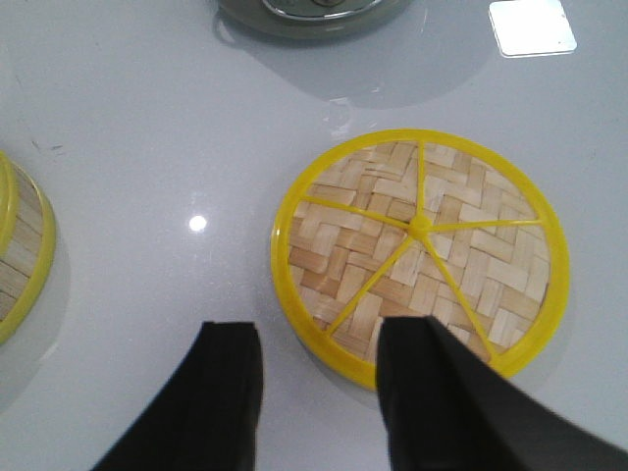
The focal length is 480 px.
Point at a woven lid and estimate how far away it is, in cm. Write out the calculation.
Location: (406, 221)
Edges: (273, 268), (565, 242)
Apparent size = sqrt((565 - 273)**2 + (268 - 242)**2) = 293 px
Real size ~ 21.8 cm
Depth = focal length * real size / apparent size = 480 * 21.8 / 293 = 35.7 cm
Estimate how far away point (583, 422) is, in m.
0.32
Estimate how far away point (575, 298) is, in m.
0.36
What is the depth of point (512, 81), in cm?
46.2
